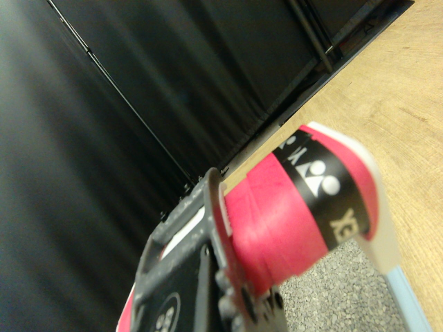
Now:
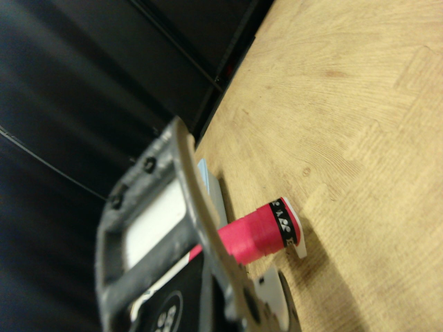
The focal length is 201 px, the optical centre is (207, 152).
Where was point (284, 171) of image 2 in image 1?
out of view
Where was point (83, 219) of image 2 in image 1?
[122, 184]
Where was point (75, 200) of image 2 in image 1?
[118, 160]
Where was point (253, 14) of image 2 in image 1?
out of view
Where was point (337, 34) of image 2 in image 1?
out of view
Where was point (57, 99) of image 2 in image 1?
[122, 35]
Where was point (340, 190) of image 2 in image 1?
out of view
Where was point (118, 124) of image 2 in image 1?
[184, 83]
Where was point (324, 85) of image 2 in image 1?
out of view
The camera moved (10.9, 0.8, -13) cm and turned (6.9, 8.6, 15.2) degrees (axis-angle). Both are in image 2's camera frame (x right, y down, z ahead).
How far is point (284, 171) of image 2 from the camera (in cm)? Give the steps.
Match in image 1: out of view, so can't triangulate
Depth by eye ≈ 21.9 cm
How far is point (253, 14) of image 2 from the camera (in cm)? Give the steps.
Match in image 1: out of view, so can't triangulate
Depth by eye ≈ 55.2 cm
